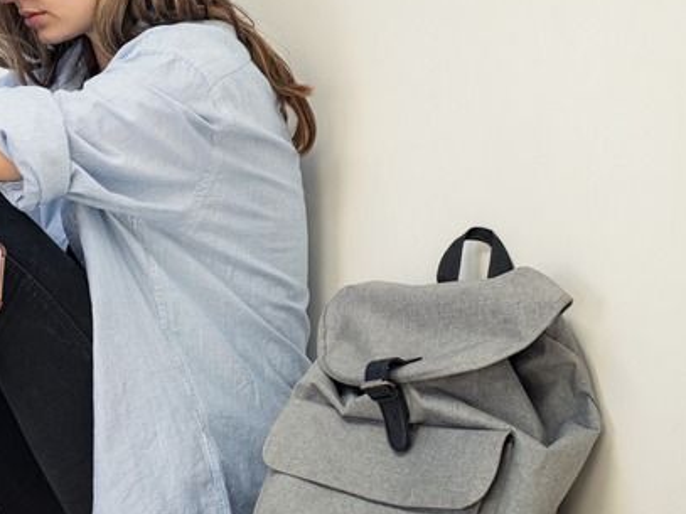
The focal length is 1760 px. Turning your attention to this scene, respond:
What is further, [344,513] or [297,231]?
[297,231]

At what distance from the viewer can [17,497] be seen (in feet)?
6.23

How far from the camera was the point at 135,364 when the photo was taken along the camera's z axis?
1757 mm

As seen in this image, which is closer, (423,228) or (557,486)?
(557,486)

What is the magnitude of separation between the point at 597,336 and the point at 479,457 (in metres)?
0.23

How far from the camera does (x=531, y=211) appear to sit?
1823 mm

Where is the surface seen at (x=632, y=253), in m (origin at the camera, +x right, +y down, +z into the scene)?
(0.28, 0.00, 1.72)

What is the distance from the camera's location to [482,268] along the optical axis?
1887 mm

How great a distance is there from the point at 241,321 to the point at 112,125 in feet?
0.99

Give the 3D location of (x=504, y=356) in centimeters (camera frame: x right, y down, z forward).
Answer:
(15, 9, 162)

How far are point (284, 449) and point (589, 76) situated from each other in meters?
0.48

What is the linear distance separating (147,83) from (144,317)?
24 centimetres

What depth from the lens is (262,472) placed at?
6.16 ft

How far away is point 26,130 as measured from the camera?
164cm

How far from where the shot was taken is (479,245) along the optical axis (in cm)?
189

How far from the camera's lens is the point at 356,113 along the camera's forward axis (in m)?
2.04

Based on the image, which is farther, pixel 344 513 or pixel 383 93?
pixel 383 93

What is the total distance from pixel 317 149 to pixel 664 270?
54 cm

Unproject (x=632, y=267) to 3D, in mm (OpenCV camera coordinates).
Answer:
(278, 10, 1719)

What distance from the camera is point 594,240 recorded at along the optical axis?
1756 mm

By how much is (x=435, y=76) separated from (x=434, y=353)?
41 centimetres
